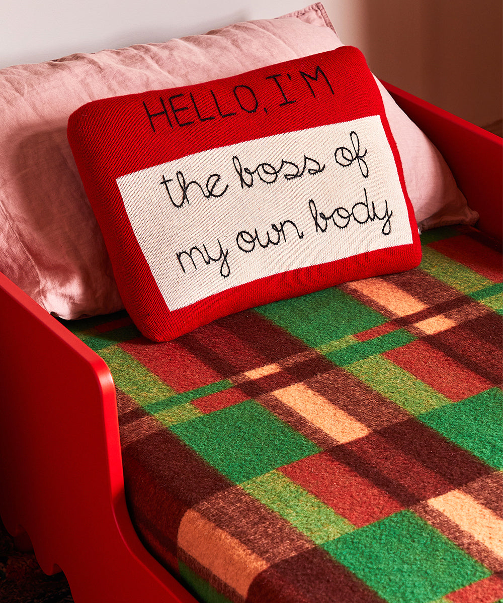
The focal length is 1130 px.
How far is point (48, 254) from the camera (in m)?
1.536
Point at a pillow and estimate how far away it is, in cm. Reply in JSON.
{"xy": [246, 189], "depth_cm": 153.9}
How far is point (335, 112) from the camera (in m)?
1.610
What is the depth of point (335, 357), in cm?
149.9
